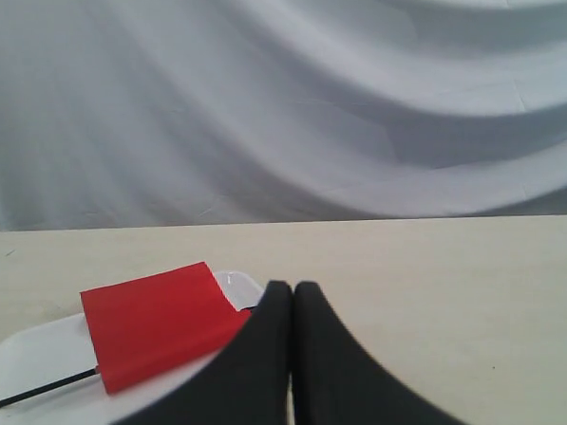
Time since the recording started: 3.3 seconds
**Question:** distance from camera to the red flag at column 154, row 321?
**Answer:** 47 centimeters.

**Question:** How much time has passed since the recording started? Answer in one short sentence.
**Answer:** The recording started 3.3 seconds ago.

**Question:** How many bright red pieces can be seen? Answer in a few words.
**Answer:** Just one red piece

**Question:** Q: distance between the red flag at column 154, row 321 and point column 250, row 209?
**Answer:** 36 centimeters.

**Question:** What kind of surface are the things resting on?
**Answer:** A pale, wood-like tabletop

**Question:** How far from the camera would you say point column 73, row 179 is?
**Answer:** 78 centimeters.

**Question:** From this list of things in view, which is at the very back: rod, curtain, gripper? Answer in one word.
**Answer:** Curtain

